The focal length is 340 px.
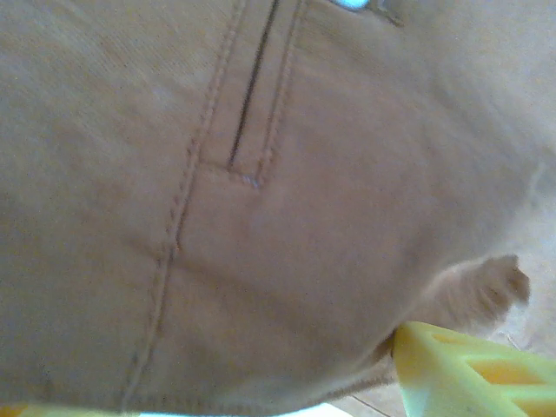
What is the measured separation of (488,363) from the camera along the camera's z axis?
2.79 inches

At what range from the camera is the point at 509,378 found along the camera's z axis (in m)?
0.069

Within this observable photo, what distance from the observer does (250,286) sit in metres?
0.076

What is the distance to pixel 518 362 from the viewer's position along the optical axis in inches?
2.68

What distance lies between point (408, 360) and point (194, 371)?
52mm

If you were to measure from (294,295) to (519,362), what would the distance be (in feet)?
0.155

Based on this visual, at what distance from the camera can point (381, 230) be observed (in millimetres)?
92

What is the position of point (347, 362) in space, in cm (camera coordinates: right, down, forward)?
(1.9, 3.8, 8.5)

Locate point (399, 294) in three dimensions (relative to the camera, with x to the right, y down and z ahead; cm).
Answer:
(3.4, 2.2, 9.1)

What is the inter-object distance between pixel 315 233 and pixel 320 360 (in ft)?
0.100

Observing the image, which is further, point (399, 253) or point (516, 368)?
point (399, 253)

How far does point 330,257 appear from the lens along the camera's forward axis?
0.277 ft

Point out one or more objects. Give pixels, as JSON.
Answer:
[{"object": "cloth", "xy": [304, 174]}]

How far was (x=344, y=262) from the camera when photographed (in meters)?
0.086

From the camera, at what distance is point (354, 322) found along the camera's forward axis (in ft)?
0.277

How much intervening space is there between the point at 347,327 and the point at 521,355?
3.6 cm
